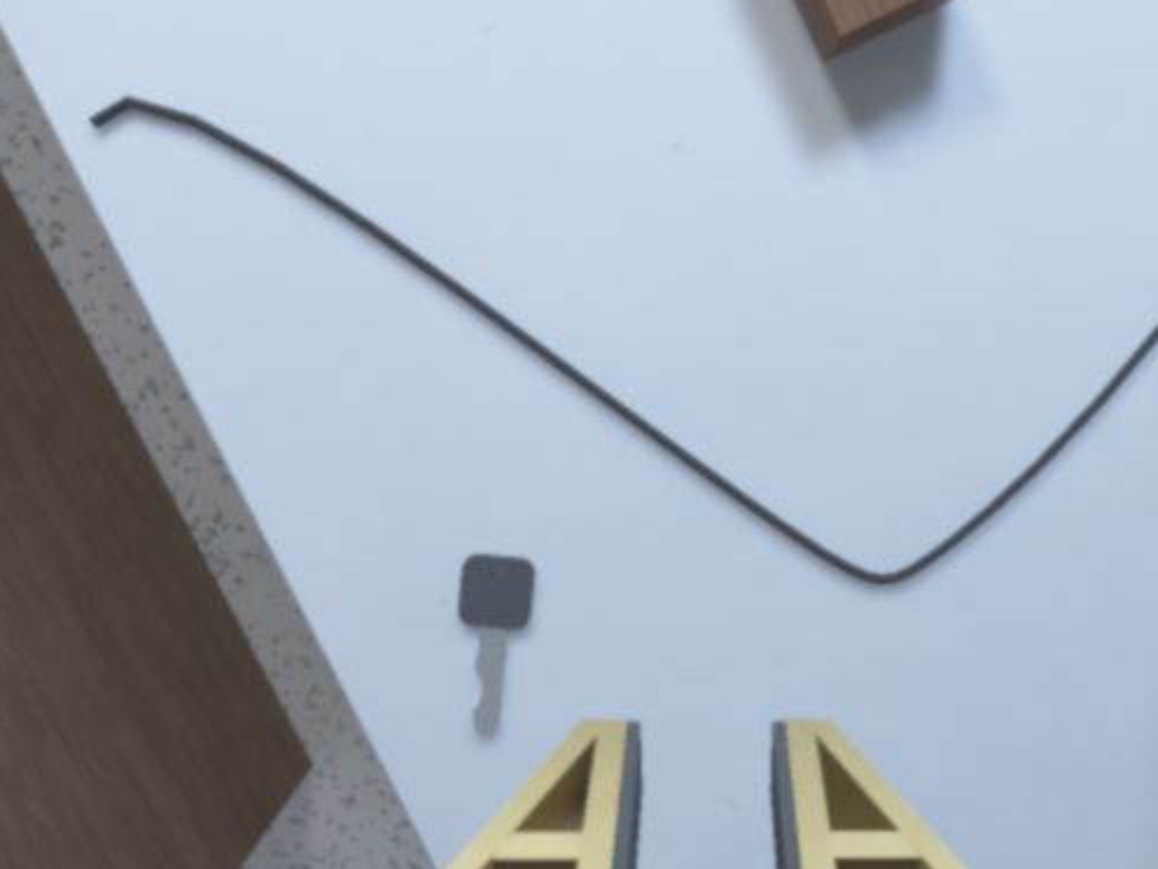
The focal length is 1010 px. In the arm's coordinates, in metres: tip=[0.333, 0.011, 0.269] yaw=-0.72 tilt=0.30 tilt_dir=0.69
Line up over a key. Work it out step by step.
Key: at (493, 620)
Spot straight below the gripper: (671, 433)
Error right in the picture ≈ -0.051 m
Error up in the picture ≈ -0.054 m
Picture right, in the arm's axes = (cos(yaw), sin(yaw)) = (cos(-0.72), sin(-0.72)) = (0.752, -0.659)
Picture up, in the arm's axes = (-sin(yaw), cos(yaw)) = (0.659, 0.752)
Move = error right * picture right + error up * picture up = -0.051 * (0.752, -0.659) + (-0.054) * (0.659, 0.752) = (-0.074, -0.007) m
Goal = tip + move = (0.333, 0.011) + (-0.074, -0.007) = (0.259, 0.004) m
Length of the move = sqrt((-0.074)^2 + (-0.007)^2) = 0.074 m
Lined up before moving (within 0.02 m)? 0.074 >= 0.02, so no
